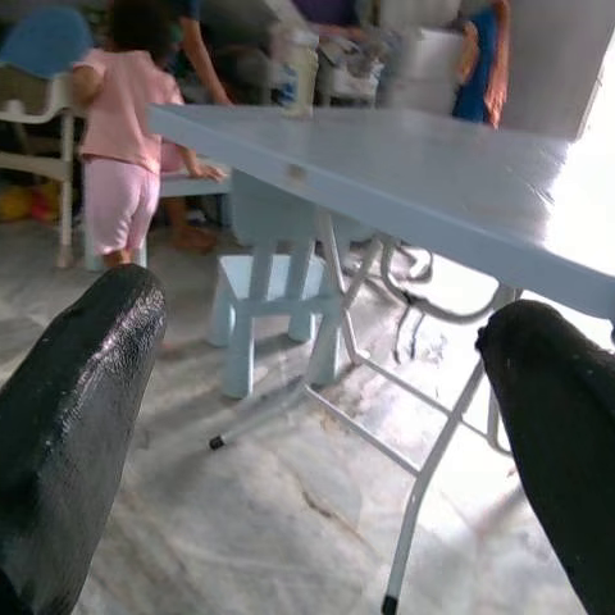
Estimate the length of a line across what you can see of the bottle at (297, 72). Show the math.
True size ≈ 5.9 cm
Opposite edges: (283, 72), (316, 74)
Apparent size = √((316 − 283)² + (74 − 72)²) = 33 px
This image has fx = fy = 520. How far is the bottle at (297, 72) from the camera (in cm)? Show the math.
Depth = focal length × true size ÷ apparent size = 520 × 5.9 ÷ 33 = 93.0 cm
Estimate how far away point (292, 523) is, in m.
1.037
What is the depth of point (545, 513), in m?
0.087
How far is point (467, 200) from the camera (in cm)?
54.9
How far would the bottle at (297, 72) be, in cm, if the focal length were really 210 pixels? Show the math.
Depth = focal length × true size ÷ apparent size = 210 × 5.9 ÷ 33 = 37.5 cm
